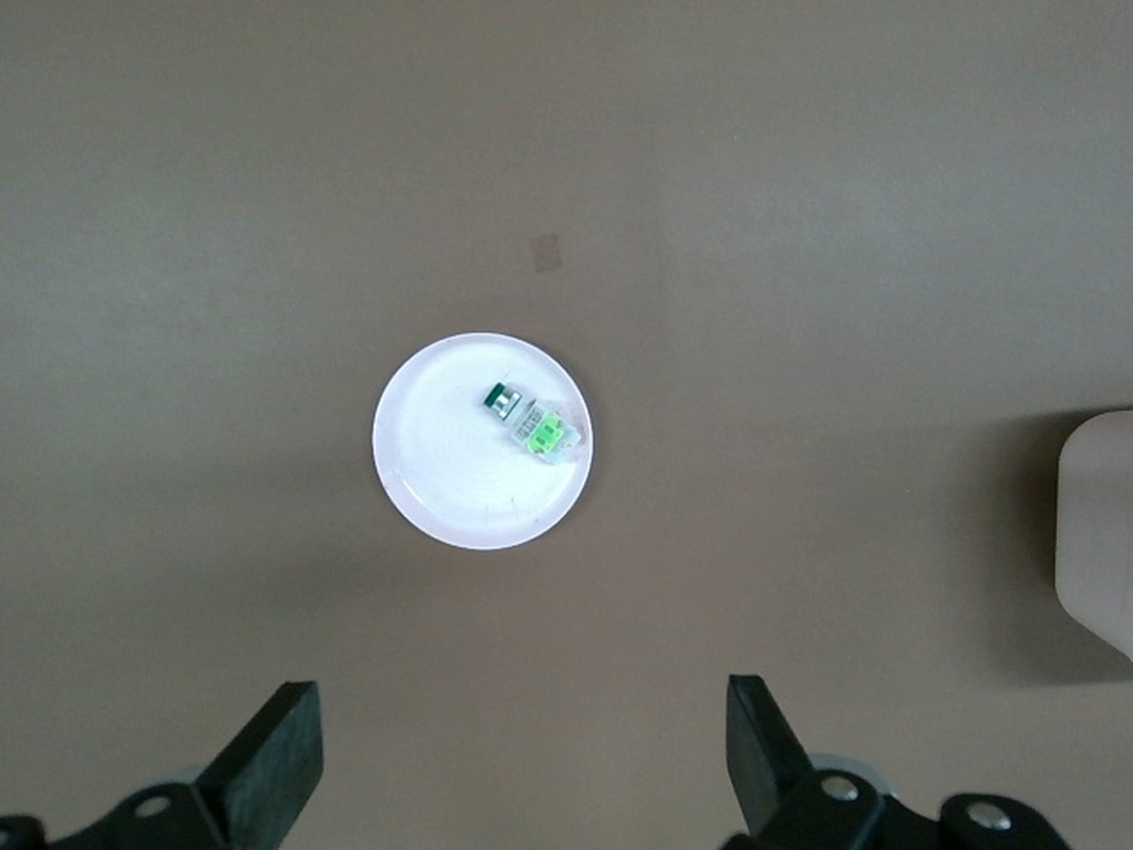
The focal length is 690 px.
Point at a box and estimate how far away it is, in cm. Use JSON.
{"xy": [1102, 532], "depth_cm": 52.9}
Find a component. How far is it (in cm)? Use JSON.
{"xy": [531, 424], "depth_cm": 56.2}
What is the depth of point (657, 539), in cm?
60.3
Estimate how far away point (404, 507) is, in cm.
58.4
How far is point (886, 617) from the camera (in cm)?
61.6
